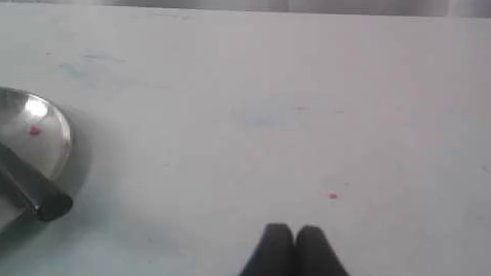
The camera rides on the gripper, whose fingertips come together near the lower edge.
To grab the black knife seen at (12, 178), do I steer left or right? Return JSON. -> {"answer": "left"}
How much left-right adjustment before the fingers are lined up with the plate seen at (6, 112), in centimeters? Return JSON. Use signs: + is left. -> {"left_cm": 25.9}
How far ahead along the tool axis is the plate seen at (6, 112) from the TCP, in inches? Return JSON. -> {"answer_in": 13.6}
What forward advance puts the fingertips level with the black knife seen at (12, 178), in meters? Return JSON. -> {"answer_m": 0.238}
